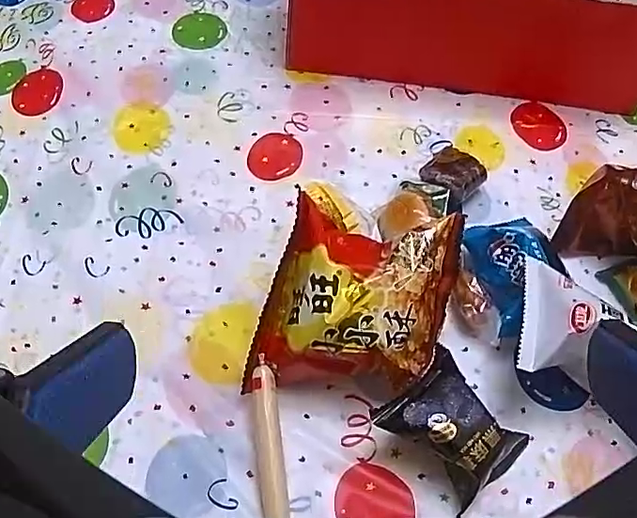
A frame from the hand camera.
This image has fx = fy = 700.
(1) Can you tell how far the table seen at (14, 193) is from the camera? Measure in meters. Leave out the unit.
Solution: 0.434
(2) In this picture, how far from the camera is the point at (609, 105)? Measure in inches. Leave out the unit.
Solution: 20.3
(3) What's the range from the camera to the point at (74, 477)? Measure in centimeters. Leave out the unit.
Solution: 7.4
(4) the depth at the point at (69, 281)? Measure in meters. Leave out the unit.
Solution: 0.400
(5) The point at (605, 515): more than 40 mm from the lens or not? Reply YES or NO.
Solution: YES
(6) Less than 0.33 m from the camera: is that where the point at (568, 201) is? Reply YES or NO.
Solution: NO
